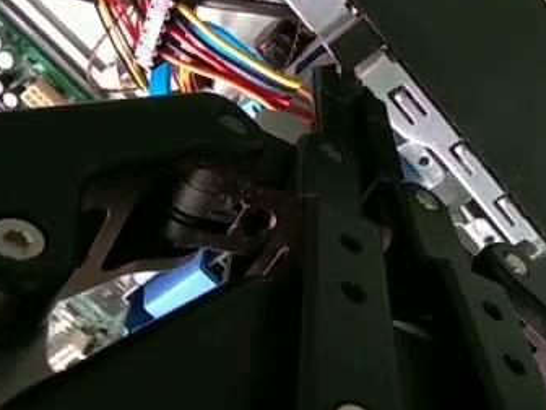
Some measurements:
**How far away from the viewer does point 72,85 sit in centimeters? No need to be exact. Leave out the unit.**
33

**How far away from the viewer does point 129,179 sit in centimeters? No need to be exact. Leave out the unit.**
10

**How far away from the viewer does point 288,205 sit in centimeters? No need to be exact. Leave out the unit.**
11

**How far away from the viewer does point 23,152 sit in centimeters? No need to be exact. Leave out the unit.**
8

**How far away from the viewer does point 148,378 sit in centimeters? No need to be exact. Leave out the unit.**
7

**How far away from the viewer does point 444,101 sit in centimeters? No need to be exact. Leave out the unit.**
16

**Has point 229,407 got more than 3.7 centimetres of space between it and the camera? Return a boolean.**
true

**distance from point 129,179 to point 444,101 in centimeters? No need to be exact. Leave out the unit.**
10

